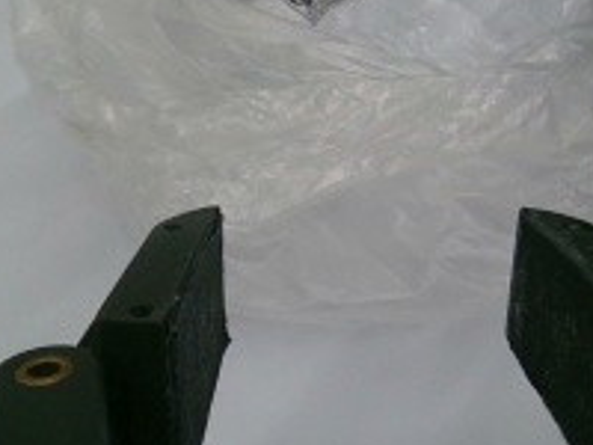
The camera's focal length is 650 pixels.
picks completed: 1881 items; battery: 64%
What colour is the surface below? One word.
White

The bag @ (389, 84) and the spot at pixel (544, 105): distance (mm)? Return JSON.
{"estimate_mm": 49}

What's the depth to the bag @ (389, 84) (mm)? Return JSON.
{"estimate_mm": 197}

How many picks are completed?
1881 items

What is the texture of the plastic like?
It is crinkled and slightly shiny, with many creases.

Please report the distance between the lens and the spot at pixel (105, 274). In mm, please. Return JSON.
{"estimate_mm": 215}

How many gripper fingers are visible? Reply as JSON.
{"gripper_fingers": 2}

